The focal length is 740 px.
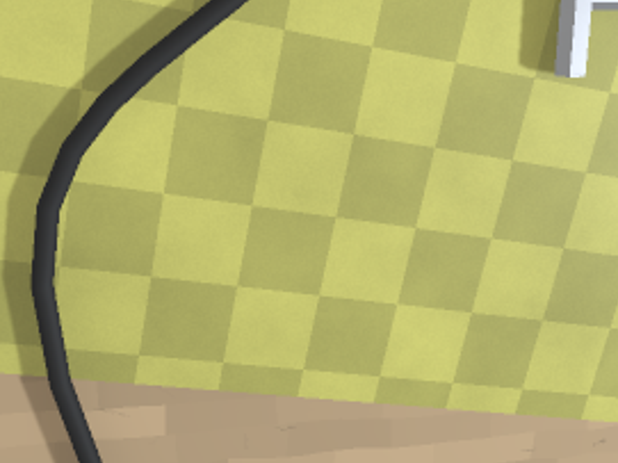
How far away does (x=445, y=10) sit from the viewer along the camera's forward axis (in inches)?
7.96

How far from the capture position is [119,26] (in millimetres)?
189

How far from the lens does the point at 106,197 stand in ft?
0.67

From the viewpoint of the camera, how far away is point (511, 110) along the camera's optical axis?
0.707 ft

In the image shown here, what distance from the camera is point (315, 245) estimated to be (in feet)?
0.72

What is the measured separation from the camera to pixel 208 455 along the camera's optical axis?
0.774ft

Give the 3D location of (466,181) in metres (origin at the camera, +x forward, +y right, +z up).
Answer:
(0.220, 0.047, 0.015)

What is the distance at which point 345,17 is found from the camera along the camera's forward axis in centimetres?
19.8

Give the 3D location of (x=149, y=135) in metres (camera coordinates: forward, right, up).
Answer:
(0.199, -0.043, 0.026)

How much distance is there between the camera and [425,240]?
0.735ft

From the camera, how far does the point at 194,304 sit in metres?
0.22

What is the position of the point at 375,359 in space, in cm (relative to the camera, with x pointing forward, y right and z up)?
(23.5, 2.1, -4.0)
